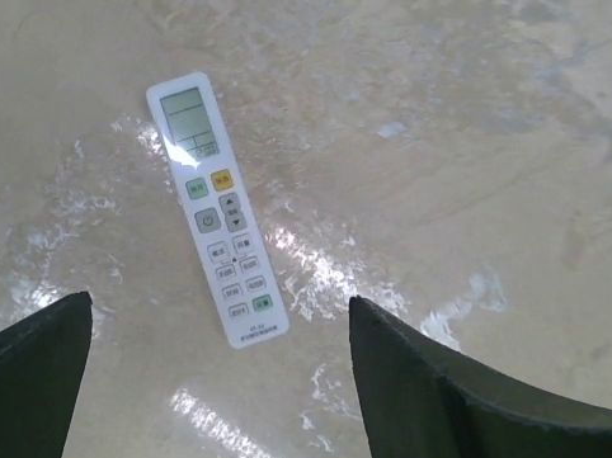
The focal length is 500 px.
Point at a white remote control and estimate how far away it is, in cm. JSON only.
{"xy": [184, 109], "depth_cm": 26.6}
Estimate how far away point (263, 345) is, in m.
0.288
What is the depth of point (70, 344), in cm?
12.9
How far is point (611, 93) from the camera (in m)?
0.299
